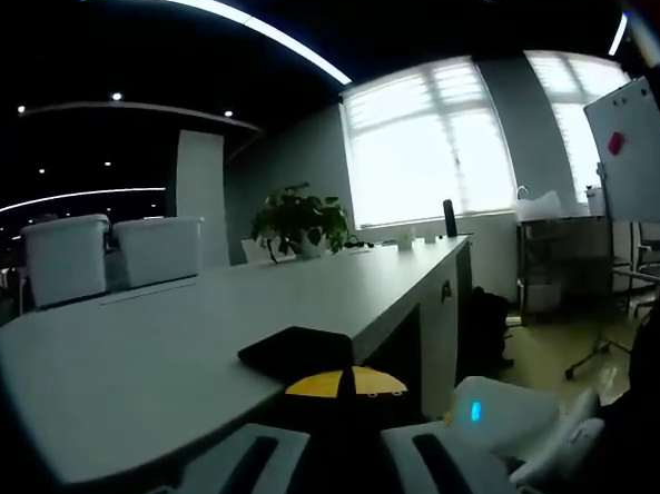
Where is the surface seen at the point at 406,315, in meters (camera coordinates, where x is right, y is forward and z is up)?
(0.078, 0.224, -0.070)

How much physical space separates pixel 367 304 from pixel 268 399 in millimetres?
139

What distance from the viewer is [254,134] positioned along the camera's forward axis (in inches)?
138.04

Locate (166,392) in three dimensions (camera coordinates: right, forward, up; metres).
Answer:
(-0.089, 0.083, -0.075)

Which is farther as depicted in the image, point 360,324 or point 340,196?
point 340,196

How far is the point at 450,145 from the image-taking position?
1.91m

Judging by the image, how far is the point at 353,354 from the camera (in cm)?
13.2

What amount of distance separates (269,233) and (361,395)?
36.55 inches

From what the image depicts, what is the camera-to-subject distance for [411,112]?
2.10 meters

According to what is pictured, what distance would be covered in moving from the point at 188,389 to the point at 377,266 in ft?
1.31

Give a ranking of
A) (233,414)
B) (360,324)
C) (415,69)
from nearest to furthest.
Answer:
(233,414) < (360,324) < (415,69)

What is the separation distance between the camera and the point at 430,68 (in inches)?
74.12

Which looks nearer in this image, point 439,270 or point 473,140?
point 439,270

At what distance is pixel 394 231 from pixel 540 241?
56.15 inches

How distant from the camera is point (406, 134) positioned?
2.16 m

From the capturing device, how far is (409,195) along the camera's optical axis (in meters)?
2.23

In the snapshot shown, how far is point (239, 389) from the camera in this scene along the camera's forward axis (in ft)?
0.30
